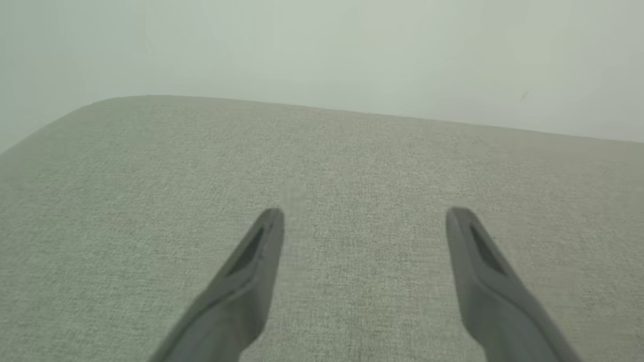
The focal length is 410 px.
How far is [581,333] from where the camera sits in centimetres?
20.5

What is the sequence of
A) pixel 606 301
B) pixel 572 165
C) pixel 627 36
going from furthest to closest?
pixel 627 36, pixel 572 165, pixel 606 301

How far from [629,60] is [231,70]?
600 millimetres

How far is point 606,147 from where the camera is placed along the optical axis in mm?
421

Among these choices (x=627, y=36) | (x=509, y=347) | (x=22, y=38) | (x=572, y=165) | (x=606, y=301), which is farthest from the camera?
(x=22, y=38)

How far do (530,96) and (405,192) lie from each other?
16.83 inches

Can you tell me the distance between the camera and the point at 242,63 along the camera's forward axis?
639 millimetres

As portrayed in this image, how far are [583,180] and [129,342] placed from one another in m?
0.36

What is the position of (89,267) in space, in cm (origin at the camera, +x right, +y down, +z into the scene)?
(-13.6, 5.1, 24.6)

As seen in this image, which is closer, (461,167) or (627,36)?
(461,167)

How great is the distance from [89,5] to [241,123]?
372mm

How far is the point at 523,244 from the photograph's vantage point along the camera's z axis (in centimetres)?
26.1

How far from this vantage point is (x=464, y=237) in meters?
0.09

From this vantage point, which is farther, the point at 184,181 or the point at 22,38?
the point at 22,38

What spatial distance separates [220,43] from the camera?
628 millimetres

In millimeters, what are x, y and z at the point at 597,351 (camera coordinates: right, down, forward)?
(148, 91, 196)

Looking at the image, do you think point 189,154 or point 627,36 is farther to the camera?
point 627,36

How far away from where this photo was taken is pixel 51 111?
2.318ft

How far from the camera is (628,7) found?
54.2cm

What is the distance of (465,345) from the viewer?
7.87 inches

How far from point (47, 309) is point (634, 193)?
0.43 m

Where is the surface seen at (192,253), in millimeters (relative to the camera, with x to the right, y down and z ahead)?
(-78, 45, 255)

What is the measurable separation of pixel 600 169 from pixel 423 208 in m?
0.21
